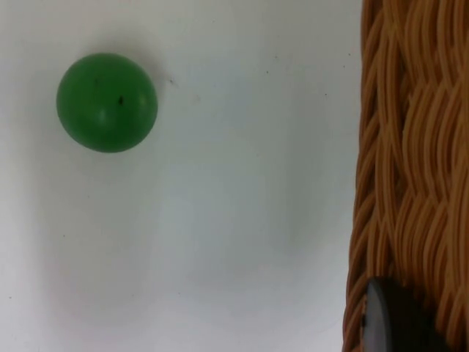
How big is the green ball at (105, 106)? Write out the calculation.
Physical size: about 4.3 cm
Edges: (85, 146), (129, 59)
Size in pixels = sqrt((129 - 85)^2 + (146 - 59)^2) = 97 px
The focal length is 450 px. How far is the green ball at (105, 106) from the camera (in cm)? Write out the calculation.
Distance = focal length * physical size / size in pixels = 450 * 4.3 / 97 = 19.9 cm
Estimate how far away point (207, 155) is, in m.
0.258
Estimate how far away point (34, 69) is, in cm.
20.7
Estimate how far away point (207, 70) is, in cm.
25.0
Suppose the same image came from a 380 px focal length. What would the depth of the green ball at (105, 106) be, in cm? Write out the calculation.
Distance = focal length * physical size / size in pixels = 380 * 4.3 / 97 = 16.8 cm
